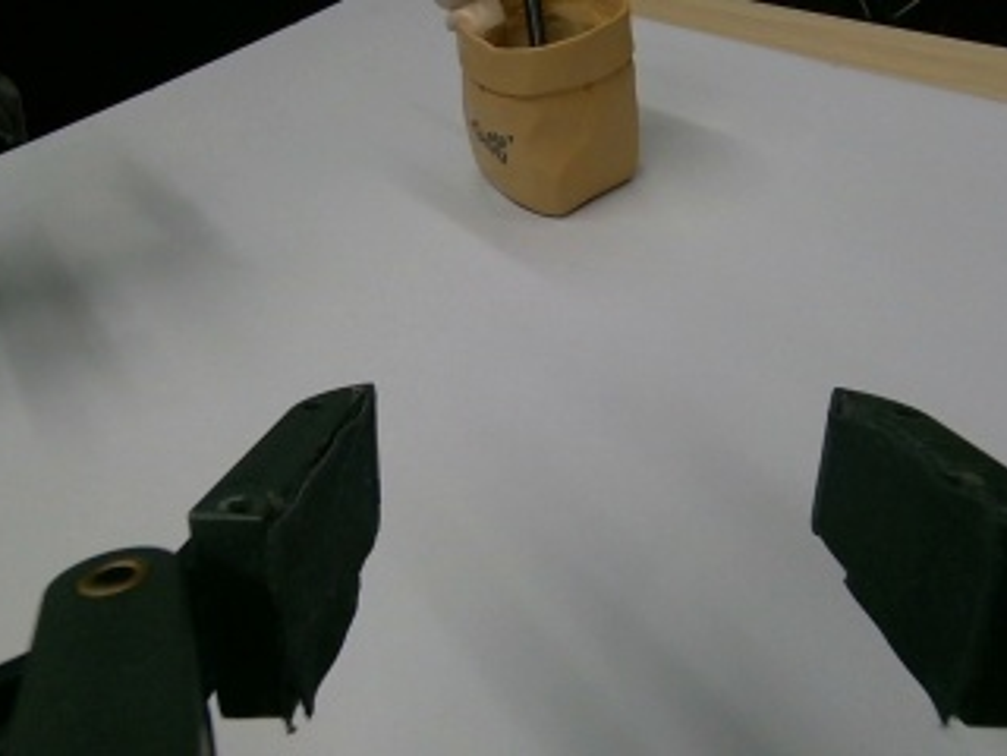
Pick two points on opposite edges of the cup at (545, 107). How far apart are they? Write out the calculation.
True size ≈ 7.6 cm
Edge pixels: (463, 114), (632, 101)
Size in pixels = √((632 − 463)² + (114 − 101)²) = 169 px
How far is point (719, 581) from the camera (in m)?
0.186
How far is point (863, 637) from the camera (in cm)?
16.9
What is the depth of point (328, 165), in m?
0.385
